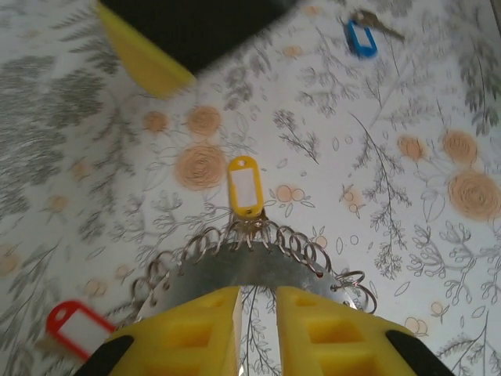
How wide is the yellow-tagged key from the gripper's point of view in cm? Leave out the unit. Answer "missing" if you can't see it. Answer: 2.4
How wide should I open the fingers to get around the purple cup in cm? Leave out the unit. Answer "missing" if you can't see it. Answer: missing
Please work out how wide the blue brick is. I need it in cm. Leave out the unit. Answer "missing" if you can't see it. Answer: missing
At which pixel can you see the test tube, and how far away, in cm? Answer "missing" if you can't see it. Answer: missing
